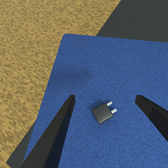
the plug @ column 103, row 112 ahead of fingertips along the gripper's pointing direction: 0.069 m.
Image vertical correction to aim the fingers at the plug @ column 103, row 112: Down.
